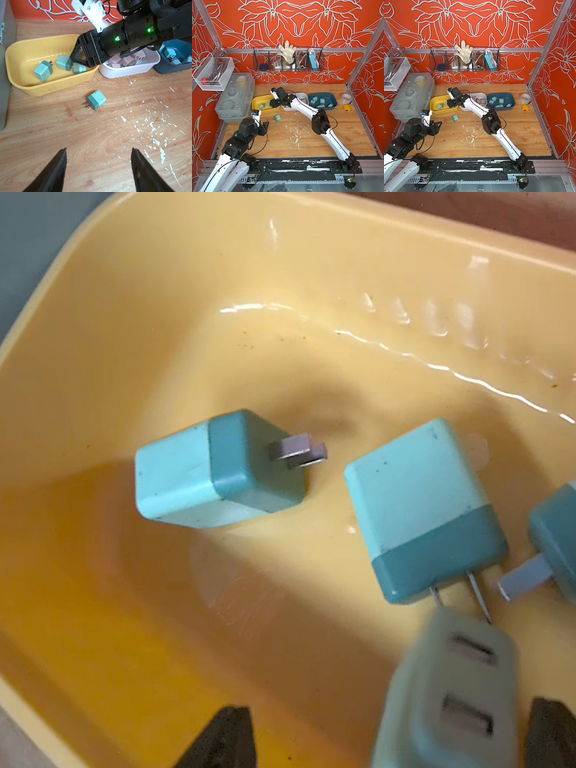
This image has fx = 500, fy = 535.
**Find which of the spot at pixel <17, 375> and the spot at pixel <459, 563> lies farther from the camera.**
the spot at pixel <17, 375>

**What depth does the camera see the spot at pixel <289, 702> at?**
18.7 centimeters

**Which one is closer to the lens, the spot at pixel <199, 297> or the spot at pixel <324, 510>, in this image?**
the spot at pixel <324, 510>

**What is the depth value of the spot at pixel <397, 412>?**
19.0 centimeters

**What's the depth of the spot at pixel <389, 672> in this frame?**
17.2 centimeters

